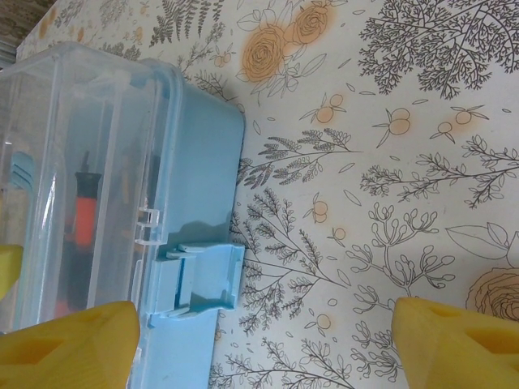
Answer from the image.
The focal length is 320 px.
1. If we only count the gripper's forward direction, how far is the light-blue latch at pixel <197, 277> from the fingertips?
9.6cm
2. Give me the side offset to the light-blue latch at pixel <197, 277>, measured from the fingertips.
Left by 4.3cm
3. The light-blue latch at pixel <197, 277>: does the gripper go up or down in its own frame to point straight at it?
Down
